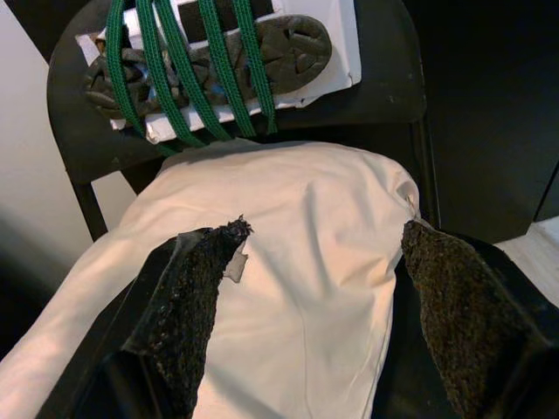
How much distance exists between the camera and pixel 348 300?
31.5 centimetres

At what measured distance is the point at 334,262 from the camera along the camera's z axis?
32.6 centimetres

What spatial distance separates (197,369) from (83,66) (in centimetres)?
38.1

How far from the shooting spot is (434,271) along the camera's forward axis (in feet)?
0.283

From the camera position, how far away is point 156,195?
1.291 ft

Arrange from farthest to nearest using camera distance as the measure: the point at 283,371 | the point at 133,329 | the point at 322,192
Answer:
the point at 322,192 → the point at 283,371 → the point at 133,329

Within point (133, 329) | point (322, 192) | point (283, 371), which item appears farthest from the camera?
point (322, 192)

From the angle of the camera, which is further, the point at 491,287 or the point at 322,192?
the point at 322,192

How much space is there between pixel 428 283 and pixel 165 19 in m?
0.351

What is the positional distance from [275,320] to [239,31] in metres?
0.263

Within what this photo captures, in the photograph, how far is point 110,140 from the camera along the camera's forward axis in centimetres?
38.7

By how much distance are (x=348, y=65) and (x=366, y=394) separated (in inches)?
12.00

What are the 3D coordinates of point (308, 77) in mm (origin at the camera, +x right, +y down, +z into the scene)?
(29, -126, 349)

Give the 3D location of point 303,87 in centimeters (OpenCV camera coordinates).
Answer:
(2.5, -11.9, 36.0)

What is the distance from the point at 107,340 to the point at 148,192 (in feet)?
1.209

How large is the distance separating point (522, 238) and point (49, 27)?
106.3 centimetres

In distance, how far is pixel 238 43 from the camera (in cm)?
33.6

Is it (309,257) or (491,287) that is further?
(309,257)

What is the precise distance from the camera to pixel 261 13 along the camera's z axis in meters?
0.330

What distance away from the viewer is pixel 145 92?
1.176 feet

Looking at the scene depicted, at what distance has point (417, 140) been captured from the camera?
443 millimetres

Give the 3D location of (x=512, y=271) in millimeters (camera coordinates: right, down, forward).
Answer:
(46, 13, 70)
